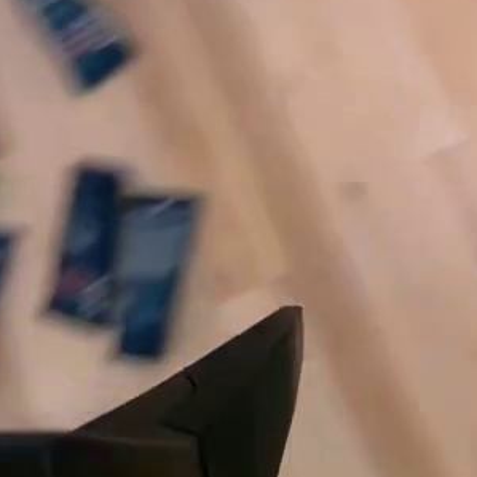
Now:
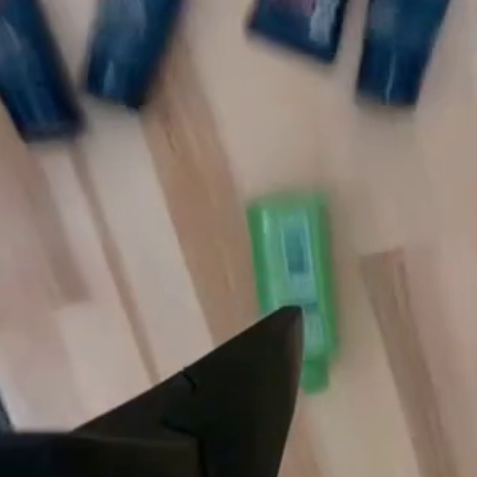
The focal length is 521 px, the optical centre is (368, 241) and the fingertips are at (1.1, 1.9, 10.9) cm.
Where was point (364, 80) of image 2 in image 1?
[125, 340]
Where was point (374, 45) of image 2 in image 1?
[129, 316]
